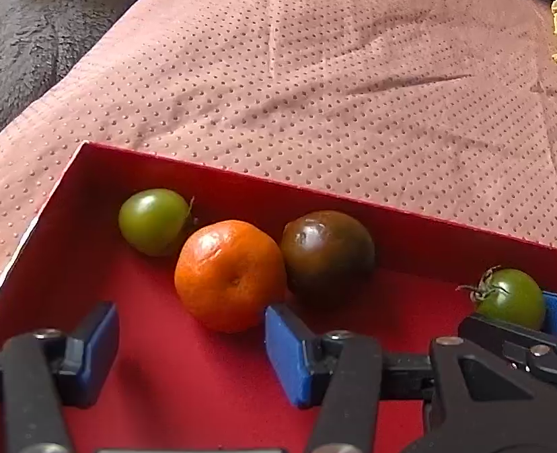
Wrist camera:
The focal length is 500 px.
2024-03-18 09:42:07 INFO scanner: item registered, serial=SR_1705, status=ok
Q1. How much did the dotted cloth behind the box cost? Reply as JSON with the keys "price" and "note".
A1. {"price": null, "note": "The photo doesn't show what the cloth cost."}

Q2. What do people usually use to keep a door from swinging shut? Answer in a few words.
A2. A doorstop

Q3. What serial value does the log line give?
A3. SR_1705

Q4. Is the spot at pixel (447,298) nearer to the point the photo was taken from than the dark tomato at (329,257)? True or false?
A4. false

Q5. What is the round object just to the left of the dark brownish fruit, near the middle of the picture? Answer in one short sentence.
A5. It is an orange citrus fruit that looks like a mandarin.

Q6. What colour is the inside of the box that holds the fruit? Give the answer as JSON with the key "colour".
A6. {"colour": "red"}

